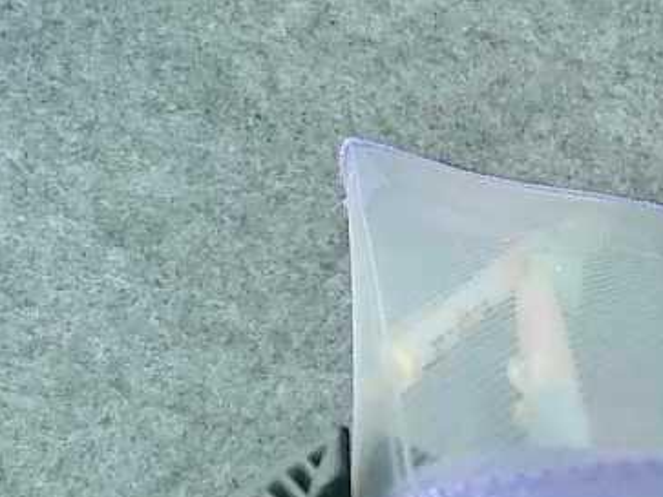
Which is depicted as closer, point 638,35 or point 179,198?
point 179,198

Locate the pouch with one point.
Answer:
(660, 340)

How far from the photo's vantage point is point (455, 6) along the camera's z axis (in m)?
0.311

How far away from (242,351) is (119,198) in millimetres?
65

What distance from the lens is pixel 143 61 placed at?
29.7 cm

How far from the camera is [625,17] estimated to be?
0.316m

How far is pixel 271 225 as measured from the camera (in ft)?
0.934

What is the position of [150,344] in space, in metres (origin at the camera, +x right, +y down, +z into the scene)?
(-0.058, 0.031, 0.272)

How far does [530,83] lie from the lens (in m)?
0.305

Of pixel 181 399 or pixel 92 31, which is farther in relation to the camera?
pixel 92 31

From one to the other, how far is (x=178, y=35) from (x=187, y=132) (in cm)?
3.5

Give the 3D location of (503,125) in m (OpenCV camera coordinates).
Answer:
(0.062, -0.045, 0.300)

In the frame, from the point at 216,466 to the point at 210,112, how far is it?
0.120 m

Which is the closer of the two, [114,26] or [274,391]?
[274,391]

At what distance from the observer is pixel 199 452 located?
0.264 m

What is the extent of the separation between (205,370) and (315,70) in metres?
0.112

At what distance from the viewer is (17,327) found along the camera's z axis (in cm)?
27.1

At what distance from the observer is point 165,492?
0.260 metres
